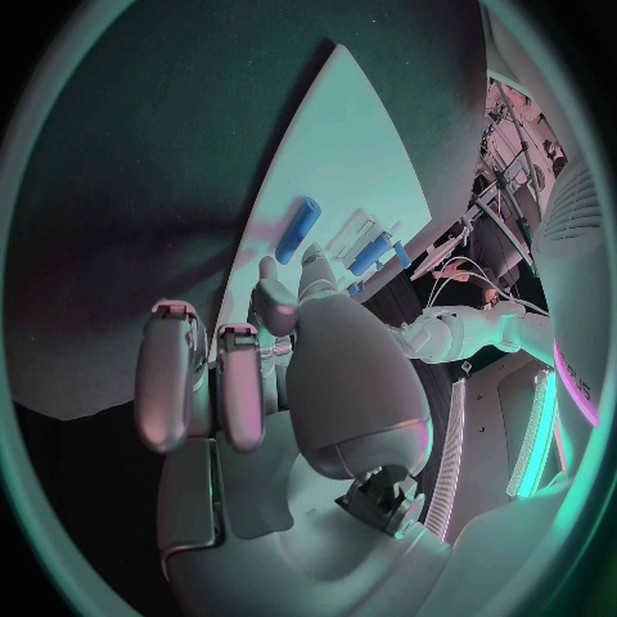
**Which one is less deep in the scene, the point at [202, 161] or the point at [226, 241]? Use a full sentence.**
Looking at the point at [202, 161] and the point at [226, 241], what sits nearer the lens is the point at [202, 161].

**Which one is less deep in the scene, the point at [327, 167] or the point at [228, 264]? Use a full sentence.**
Looking at the point at [327, 167] and the point at [228, 264], what sits nearer the lens is the point at [327, 167].

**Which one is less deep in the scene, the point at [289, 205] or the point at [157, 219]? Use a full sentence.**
Looking at the point at [289, 205] and the point at [157, 219], what sits nearer the lens is the point at [157, 219].

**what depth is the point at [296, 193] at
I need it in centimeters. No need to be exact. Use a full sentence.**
The distance between the lens and the point at [296, 193] is 12 cm.

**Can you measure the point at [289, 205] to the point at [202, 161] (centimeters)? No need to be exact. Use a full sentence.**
From the point at [289, 205] to the point at [202, 161] it is 7 cm.

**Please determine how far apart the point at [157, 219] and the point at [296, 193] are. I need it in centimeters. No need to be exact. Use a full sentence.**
The estimated distance from the point at [296, 193] to the point at [157, 219] is 9 cm.

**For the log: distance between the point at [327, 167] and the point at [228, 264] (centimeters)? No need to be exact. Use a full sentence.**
The straight-line distance between the point at [327, 167] and the point at [228, 264] is 10 cm.

